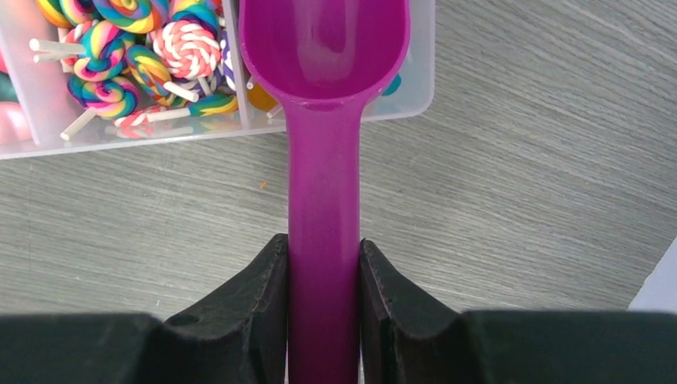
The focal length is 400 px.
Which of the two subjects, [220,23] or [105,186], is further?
[105,186]

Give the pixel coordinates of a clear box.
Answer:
[418,57]

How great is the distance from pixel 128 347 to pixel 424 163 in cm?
20.6

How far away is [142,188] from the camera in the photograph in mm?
200

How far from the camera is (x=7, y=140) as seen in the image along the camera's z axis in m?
0.15

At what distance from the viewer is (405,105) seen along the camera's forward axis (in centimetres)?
16.5

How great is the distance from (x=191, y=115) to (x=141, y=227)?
75mm

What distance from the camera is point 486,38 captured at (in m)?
0.21

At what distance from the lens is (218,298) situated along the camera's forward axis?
3.43 inches

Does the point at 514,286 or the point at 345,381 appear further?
the point at 514,286

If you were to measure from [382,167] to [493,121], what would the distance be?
69 mm

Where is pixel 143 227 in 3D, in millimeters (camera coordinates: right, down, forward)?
(-103, 19, 207)

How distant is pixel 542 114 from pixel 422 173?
0.08 metres

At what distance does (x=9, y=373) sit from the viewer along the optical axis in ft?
0.10

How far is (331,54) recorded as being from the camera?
0.13 metres

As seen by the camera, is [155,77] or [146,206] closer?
[155,77]

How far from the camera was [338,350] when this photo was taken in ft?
0.38

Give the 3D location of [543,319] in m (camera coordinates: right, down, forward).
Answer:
(0.018, 0.011, 0.034)
